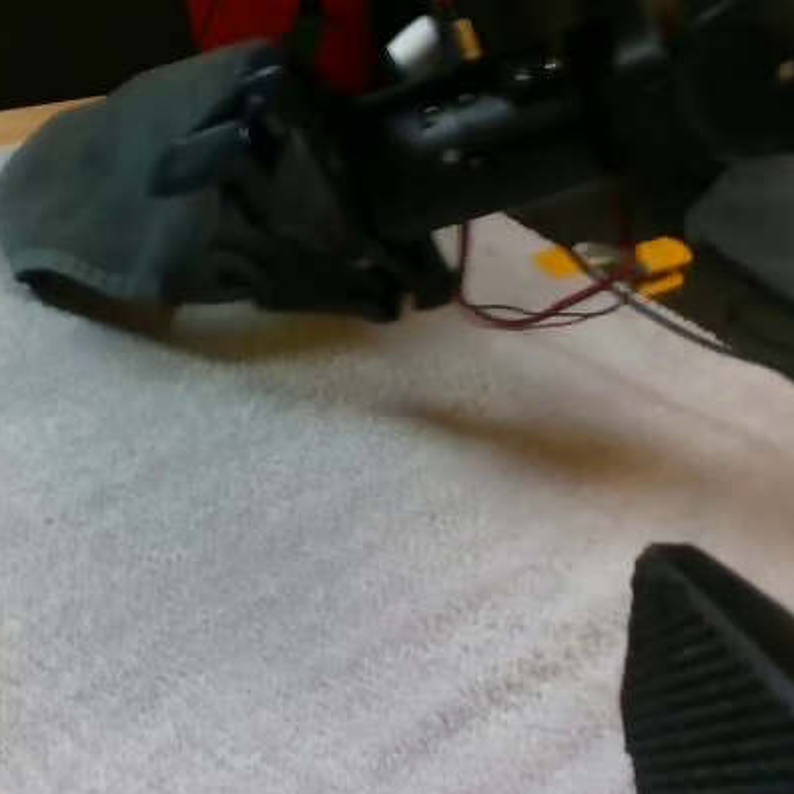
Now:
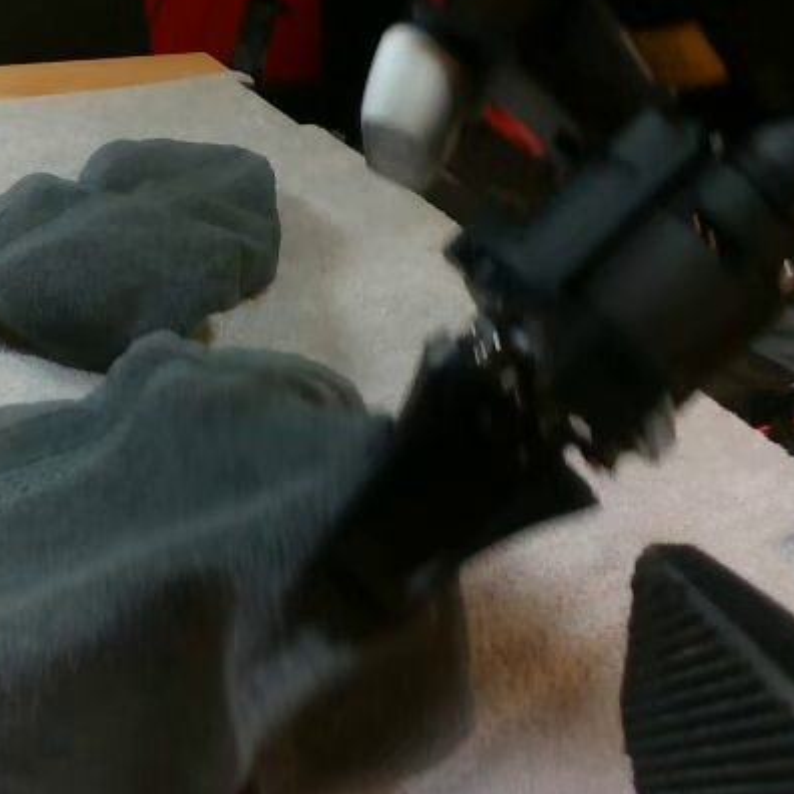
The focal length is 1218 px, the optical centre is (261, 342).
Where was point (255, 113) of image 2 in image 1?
hidden
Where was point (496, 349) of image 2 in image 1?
moved
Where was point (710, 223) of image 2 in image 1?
moved
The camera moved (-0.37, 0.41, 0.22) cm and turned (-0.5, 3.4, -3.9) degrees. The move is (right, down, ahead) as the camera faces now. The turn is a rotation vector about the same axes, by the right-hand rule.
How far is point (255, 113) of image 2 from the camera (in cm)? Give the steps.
Same point in image 1: hidden, so can't triangulate
Estimated depth ≈ 91.9 cm
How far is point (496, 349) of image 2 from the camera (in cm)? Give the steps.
Same point in image 1: it moved, so can't triangulate
Estimated depth ≈ 27.0 cm
